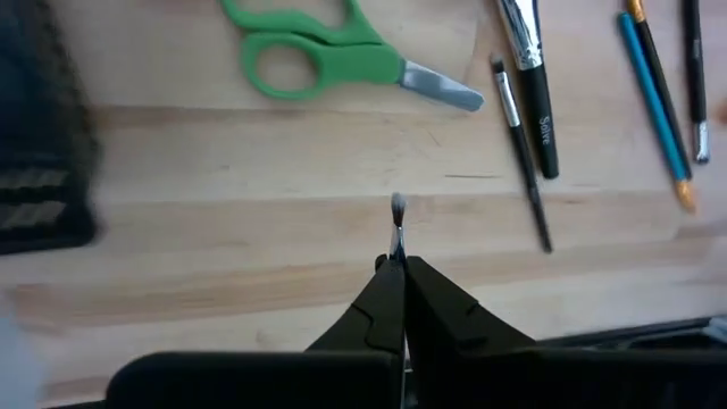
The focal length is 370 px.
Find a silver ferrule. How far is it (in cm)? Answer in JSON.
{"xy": [518, 16], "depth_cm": 16.4}
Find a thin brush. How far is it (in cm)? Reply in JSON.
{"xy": [398, 255], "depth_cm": 10.8}
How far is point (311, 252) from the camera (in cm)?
20.9
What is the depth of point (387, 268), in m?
0.10
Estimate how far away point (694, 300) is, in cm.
33.1
